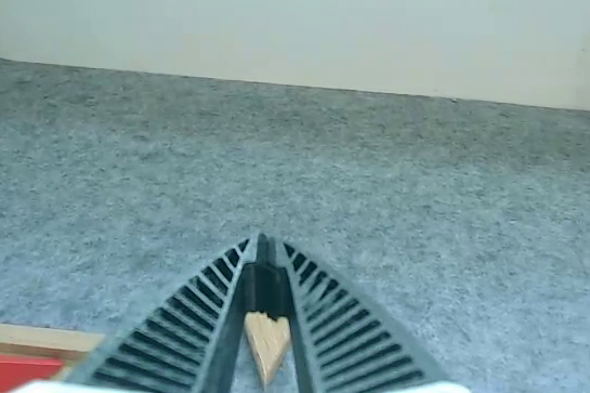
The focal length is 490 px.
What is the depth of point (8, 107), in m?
0.401
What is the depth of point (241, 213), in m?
0.306
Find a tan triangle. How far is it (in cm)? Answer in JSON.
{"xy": [269, 338], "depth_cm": 22.4}
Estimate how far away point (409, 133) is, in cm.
39.5
